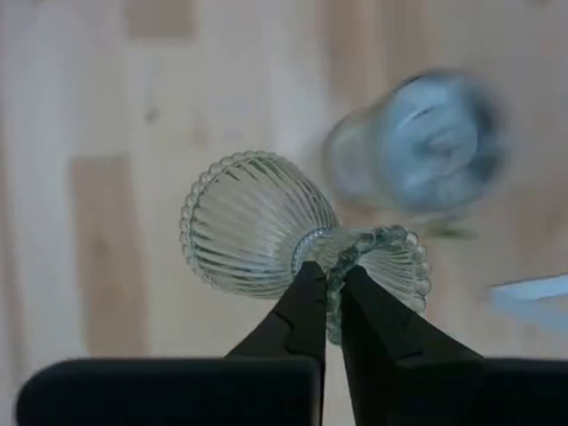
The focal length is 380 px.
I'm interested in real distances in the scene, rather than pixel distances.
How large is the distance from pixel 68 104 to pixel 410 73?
238 mm

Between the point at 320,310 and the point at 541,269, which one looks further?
the point at 541,269

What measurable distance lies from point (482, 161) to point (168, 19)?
0.215 m

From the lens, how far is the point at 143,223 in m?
0.257

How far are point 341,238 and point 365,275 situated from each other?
33 mm

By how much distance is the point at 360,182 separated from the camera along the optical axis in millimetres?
239

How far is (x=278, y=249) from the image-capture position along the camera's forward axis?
5.32 inches

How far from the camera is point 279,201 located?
0.454ft

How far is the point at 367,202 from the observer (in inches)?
10.51

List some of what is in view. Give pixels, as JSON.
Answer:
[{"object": "clear grey-green ribbed glass holder", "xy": [259, 225]}]

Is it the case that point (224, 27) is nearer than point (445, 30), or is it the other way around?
point (224, 27)

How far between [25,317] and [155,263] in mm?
84

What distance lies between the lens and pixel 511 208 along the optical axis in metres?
0.305

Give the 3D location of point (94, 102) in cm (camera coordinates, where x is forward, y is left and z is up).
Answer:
(25.1, 12.1, 7.1)

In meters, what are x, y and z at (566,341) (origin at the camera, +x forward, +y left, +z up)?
(0.316, -0.238, -0.108)

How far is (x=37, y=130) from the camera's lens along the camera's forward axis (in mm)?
245

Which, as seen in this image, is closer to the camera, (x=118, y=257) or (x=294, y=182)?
(x=294, y=182)

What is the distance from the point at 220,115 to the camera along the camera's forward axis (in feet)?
0.868
